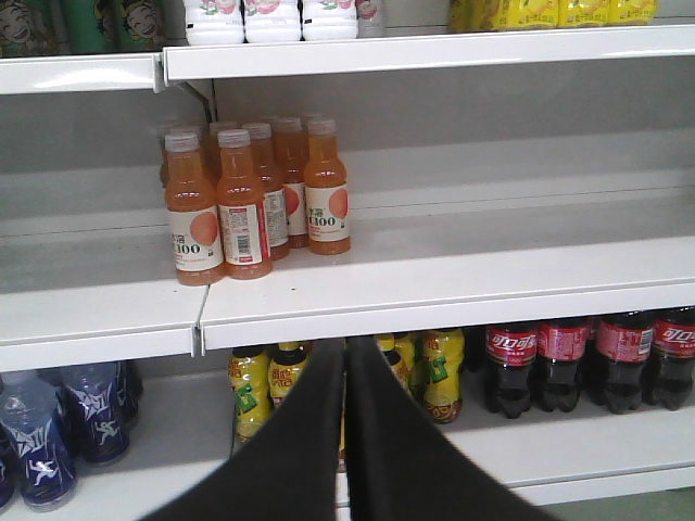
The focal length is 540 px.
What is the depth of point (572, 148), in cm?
96.9
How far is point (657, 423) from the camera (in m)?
0.871
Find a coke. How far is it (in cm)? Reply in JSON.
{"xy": [667, 380], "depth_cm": 88.1}
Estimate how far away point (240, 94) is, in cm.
87.9
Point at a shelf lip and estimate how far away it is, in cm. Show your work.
Location: (244, 60)
Edge pixels: (428, 36), (430, 67)
Apparent size = sqrt((430 - 428)^2 + (67 - 36)^2) = 31 px
True size ≈ 3.0 cm
Depth = focal length * true size / apparent size = 540 * 3.0 / 31 = 52.3 cm
